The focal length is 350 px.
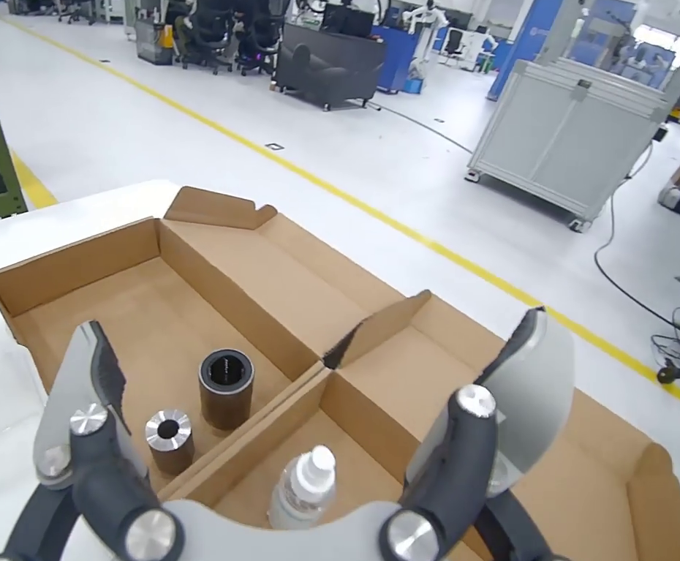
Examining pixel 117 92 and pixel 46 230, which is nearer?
pixel 46 230

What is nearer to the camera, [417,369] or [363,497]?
[363,497]

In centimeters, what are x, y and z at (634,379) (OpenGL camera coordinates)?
(120.2, -40.3, -147.7)

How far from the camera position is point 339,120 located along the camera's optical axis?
3.325 metres

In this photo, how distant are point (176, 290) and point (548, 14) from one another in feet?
14.678

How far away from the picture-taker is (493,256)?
1989 mm

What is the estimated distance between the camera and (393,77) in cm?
437.3

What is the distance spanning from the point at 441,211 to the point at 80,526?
2299mm

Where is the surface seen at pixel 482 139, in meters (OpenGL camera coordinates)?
(0.966, 0.969, -2.524)

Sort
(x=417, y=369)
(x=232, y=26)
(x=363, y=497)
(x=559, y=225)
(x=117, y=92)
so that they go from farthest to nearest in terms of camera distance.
(x=232, y=26), (x=117, y=92), (x=559, y=225), (x=417, y=369), (x=363, y=497)

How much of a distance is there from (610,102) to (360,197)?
1.458m

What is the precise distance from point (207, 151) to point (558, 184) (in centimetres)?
227.4

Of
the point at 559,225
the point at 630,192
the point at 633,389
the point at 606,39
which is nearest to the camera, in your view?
the point at 633,389

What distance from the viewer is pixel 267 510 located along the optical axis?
291 millimetres

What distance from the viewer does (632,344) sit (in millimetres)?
1654

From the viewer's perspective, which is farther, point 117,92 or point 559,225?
point 117,92

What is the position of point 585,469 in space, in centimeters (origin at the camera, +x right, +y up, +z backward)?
(27.5, -21.1, -39.6)

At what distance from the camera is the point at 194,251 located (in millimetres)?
432

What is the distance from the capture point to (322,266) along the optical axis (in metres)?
0.587

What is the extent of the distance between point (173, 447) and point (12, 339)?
0.260 m

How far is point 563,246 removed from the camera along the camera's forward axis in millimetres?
2278

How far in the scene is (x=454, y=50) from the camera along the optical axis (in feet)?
19.367

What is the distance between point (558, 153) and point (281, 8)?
3.289 meters
